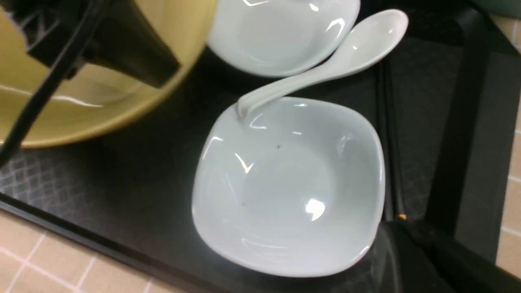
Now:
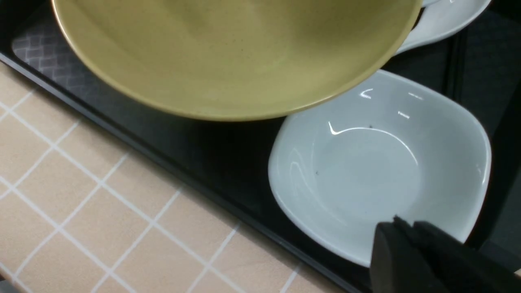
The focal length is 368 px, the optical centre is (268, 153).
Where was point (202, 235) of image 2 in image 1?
out of view
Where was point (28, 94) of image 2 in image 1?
out of view
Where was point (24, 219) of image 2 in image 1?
out of view
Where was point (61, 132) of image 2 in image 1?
[24, 247]
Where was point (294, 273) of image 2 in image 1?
out of view
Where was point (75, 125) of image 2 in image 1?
[36, 237]
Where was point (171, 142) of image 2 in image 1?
[130, 234]
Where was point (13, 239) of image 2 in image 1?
out of view
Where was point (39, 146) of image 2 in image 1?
[6, 265]
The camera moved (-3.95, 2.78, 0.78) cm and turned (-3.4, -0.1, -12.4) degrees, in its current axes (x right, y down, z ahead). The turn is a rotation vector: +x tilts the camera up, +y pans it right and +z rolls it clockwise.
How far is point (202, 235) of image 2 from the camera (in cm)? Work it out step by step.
In image 1: out of view, so can't triangulate
Depth by eye ≈ 24.1 cm
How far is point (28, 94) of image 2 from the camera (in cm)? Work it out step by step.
In image 1: out of view, so can't triangulate
Depth by eye ≈ 28.1 cm
